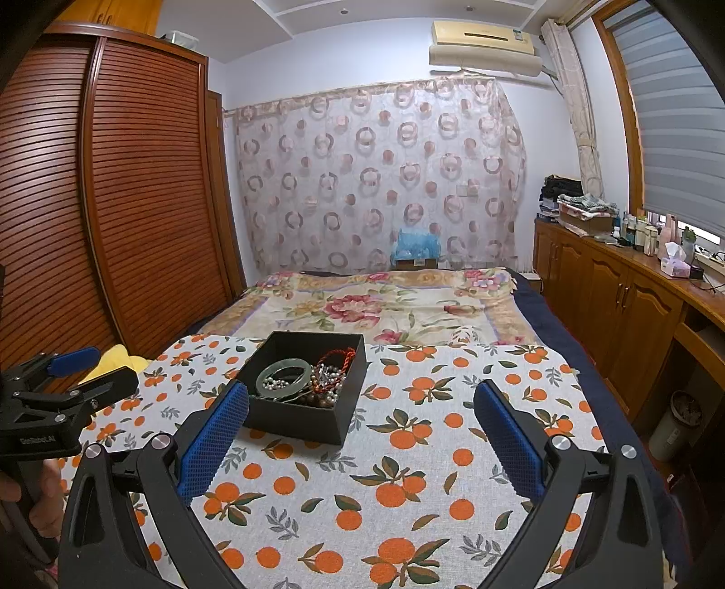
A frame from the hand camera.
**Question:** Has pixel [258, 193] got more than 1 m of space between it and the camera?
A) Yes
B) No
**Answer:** A) Yes

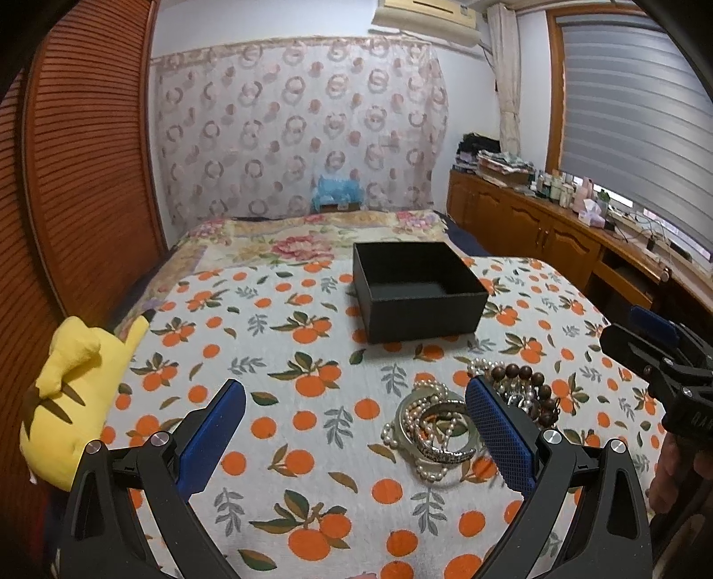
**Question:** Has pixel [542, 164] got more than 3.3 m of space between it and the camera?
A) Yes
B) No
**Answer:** B) No

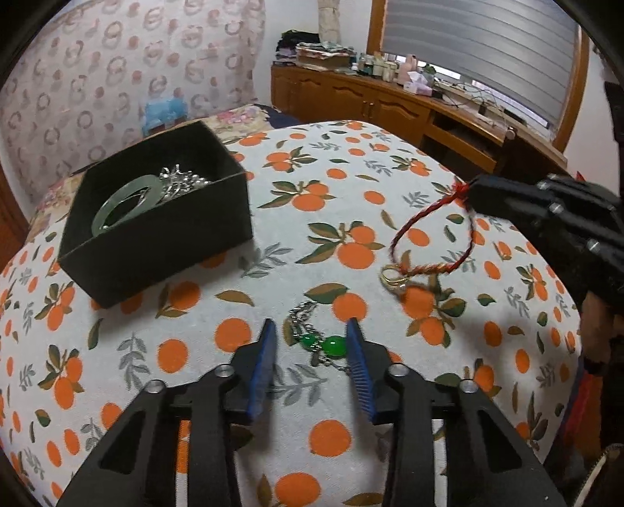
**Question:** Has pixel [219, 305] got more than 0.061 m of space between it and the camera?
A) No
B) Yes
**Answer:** B) Yes

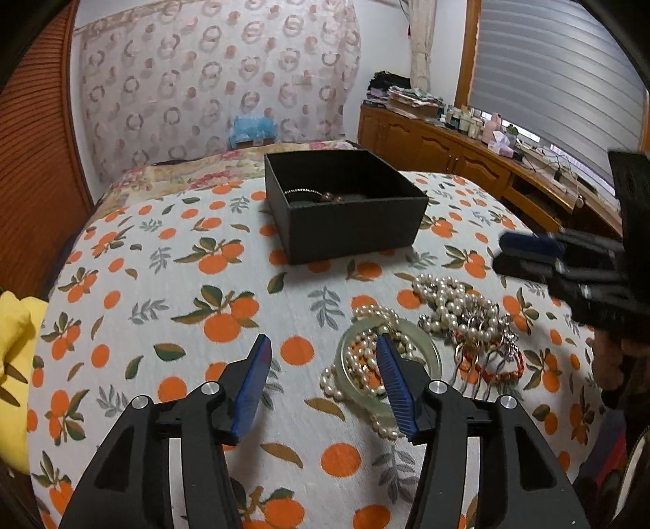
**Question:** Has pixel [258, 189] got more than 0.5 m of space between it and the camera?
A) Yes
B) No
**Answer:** B) No

